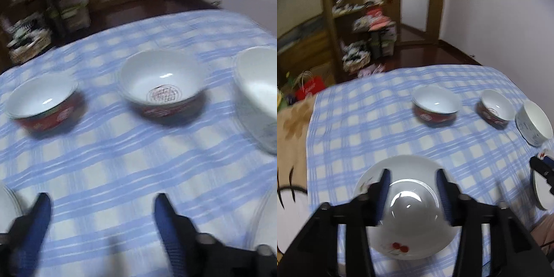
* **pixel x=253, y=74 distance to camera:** 28 cm
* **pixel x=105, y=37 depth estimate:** 43 cm
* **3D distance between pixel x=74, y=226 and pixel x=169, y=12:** 182 cm
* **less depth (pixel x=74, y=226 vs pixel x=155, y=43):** Pixel x=74, y=226
